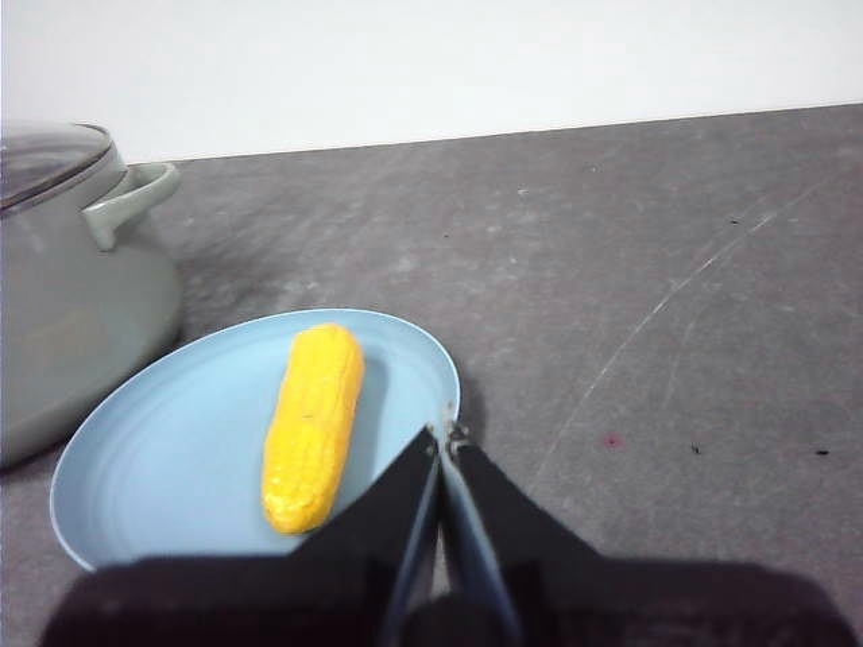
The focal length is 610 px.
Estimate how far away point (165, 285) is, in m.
0.382
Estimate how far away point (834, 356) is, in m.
0.319
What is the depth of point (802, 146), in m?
0.568
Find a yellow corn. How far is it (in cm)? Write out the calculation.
Position in the image: (306, 444)
Edges: (272, 419), (349, 438)
Size in the image = sqrt((349 - 272)**2 + (438 - 419)**2) = 79 px
Real size ~ 3.7 cm
Distance = focal length * real size / size in the image = 610 * 3.7 / 79 = 28.6 cm
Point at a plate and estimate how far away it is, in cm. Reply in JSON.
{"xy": [157, 477], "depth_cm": 30.4}
